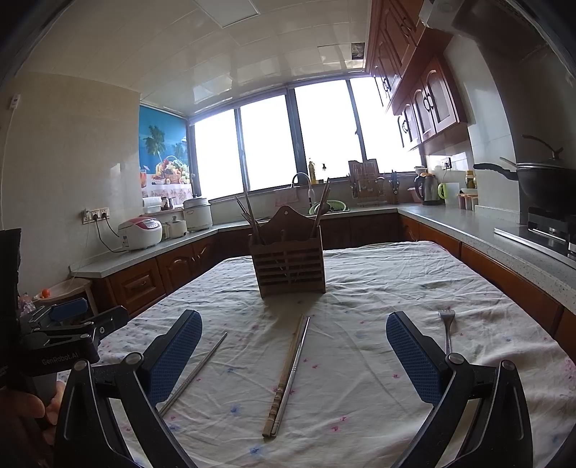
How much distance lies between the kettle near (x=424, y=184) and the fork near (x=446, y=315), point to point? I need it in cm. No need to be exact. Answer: I'd say 146 cm.
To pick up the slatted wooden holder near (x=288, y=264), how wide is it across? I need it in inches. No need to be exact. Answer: That'd be about 6 in.
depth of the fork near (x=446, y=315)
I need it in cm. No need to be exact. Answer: Approximately 26 cm.
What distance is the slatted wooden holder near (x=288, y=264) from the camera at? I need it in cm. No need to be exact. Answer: 45 cm from the camera.
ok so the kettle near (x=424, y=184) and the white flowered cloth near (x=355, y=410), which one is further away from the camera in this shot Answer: The kettle is further away.
